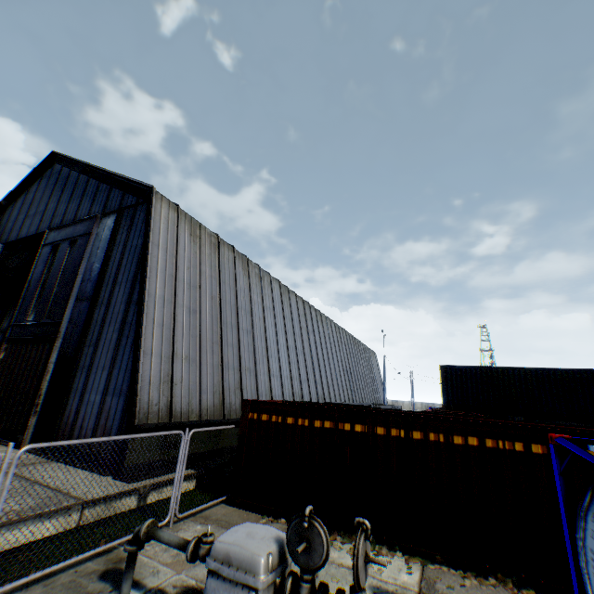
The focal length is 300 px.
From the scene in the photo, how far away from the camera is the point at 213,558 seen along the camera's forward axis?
13.1 ft

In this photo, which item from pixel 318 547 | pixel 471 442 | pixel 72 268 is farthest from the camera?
pixel 72 268

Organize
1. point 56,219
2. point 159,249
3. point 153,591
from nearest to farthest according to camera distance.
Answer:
point 153,591 < point 159,249 < point 56,219

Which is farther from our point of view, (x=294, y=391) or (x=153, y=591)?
(x=294, y=391)

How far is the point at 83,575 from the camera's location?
5.21 meters

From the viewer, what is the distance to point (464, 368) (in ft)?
66.7

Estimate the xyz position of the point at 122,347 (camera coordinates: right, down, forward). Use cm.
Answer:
(-651, 189, 1111)

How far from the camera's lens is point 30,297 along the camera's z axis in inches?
597

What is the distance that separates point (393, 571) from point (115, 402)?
956 centimetres

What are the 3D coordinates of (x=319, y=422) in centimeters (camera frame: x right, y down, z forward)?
(66, 363, 856)

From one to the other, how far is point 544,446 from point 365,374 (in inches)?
1380

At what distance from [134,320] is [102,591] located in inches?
320

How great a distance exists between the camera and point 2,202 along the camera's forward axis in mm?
20953

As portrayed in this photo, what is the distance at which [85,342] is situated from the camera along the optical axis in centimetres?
1222

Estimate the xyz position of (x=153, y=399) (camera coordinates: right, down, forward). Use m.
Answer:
(-4.88, 3.49, 10.10)

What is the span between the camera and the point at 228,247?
17.5 metres

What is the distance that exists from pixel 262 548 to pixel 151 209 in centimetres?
1246

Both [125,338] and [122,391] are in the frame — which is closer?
[122,391]

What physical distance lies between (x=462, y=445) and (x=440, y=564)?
251 cm

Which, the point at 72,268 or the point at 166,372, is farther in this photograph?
the point at 72,268

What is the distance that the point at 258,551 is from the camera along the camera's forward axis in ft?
12.6

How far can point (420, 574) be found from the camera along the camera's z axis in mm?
6062

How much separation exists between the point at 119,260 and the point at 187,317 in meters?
4.02
